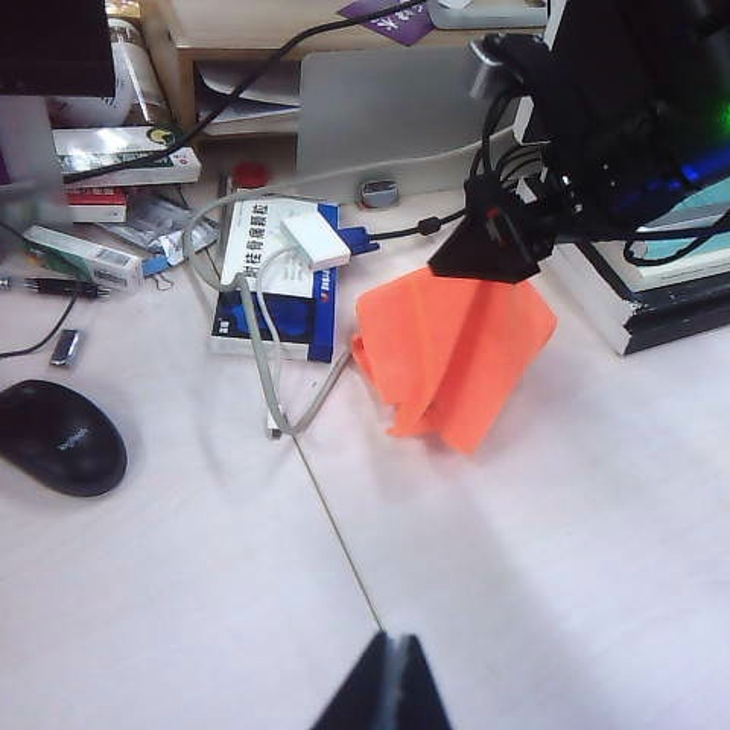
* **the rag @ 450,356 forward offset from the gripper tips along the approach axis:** 40 centimeters
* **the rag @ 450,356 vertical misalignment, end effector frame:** 17 centimeters down
